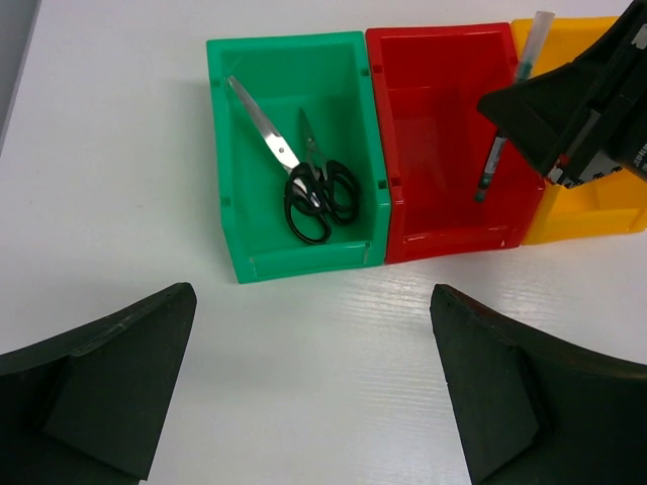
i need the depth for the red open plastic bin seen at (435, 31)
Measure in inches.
12.1 inches from the camera.

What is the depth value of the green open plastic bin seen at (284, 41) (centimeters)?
About 29.6 centimeters from the camera.

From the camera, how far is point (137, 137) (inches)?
Roughly 14.0 inches from the viewpoint.

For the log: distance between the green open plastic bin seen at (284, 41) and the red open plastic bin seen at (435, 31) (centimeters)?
11.9 centimeters or so.

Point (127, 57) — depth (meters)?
I'd estimate 0.366 meters.

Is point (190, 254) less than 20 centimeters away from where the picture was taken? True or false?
false

